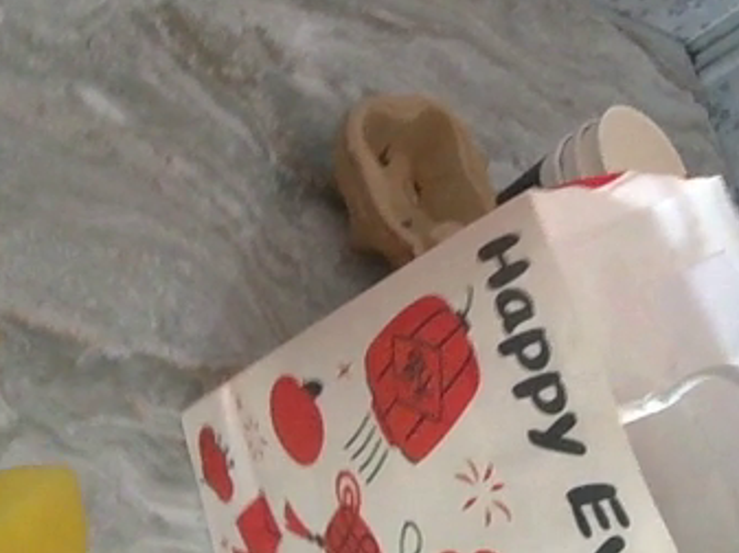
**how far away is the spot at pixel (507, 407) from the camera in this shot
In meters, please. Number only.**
0.266

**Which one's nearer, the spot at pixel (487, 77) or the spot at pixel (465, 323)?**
spot at pixel (465, 323)

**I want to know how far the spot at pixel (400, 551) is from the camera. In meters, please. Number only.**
0.316

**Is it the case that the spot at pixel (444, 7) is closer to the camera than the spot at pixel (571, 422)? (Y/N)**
N

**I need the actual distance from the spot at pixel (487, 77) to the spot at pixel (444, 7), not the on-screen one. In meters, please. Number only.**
0.071

